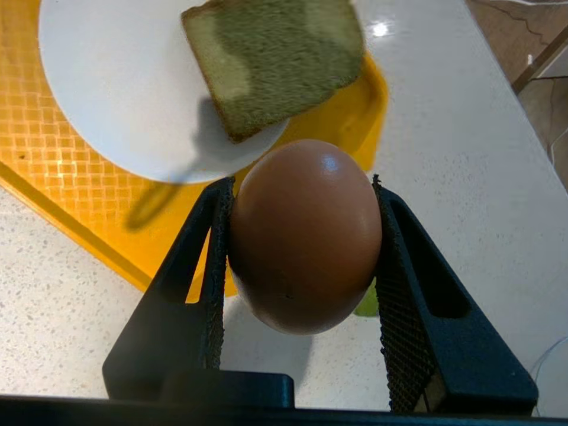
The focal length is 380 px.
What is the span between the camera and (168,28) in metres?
0.289

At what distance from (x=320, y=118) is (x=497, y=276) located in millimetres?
311

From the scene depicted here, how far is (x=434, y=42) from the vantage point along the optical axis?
1.240 ft

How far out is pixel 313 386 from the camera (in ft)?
1.414

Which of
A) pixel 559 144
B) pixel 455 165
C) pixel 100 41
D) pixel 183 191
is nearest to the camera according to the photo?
pixel 100 41

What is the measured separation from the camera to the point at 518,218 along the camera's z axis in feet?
1.557

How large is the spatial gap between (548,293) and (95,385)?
567 millimetres

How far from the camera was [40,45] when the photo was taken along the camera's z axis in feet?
0.817

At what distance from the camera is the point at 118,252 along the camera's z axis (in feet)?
1.070

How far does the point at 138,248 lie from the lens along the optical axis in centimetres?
33.1

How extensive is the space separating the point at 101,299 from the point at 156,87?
0.620 ft

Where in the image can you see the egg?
(305,236)

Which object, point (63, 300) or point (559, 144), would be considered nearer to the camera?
point (63, 300)

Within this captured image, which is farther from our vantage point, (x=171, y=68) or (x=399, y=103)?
(x=399, y=103)

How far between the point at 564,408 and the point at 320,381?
460mm

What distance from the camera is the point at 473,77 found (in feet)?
1.326

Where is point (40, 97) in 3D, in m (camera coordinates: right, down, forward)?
(-0.183, -0.087, 0.275)

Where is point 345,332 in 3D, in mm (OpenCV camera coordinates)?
(67, 134, 429)
